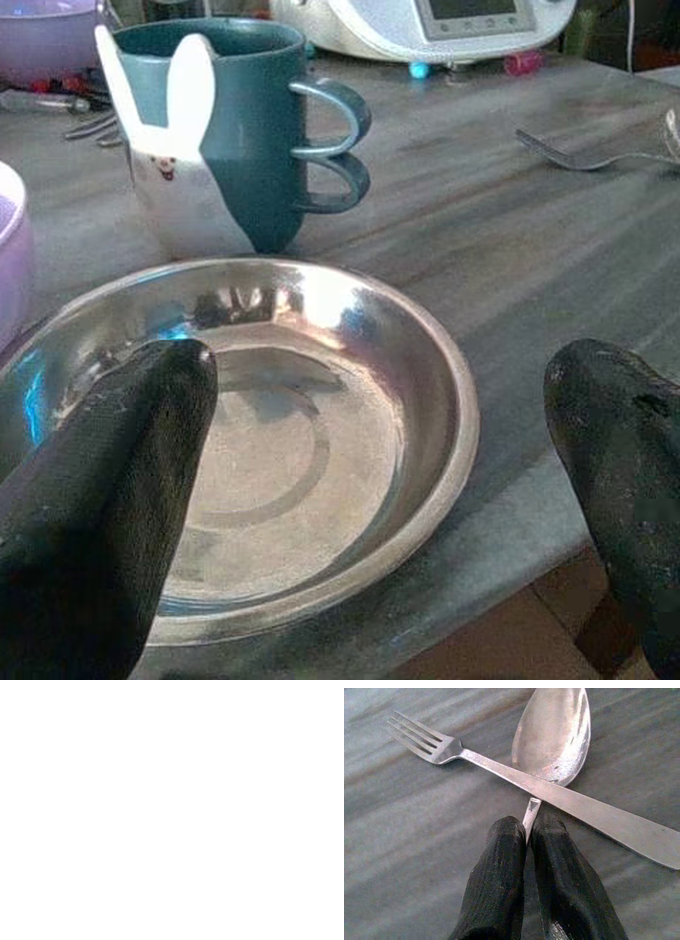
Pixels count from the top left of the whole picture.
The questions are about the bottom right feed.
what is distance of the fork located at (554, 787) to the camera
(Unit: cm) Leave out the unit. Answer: 10.8
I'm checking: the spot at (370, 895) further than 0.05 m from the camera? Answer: yes
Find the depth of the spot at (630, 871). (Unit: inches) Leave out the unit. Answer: 3.3
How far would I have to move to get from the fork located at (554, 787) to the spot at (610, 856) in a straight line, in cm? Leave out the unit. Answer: 4.2
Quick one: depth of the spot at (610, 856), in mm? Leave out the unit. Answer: 90
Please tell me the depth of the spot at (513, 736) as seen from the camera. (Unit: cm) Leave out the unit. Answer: 12.4
